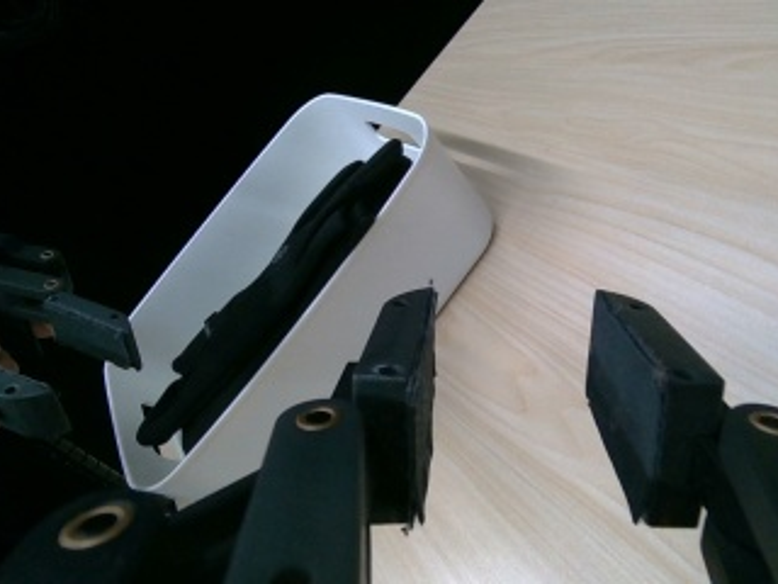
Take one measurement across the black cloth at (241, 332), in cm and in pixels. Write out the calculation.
True size ~ 22.5 cm
Opposite edges: (151, 445), (396, 139)
Size in the image = sqrt((396 - 151)**2 + (445 - 139)**2) = 392 px
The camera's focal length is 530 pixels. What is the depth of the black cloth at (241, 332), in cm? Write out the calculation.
Depth = focal length * true size / size in the image = 530 * 22.5 / 392 = 30.4 cm
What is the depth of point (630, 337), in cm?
8.2
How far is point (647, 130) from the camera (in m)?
0.345
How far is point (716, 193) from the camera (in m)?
0.294
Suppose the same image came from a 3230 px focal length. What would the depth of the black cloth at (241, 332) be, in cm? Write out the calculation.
Depth = focal length * true size / size in the image = 3230 * 22.5 / 392 = 185.4 cm
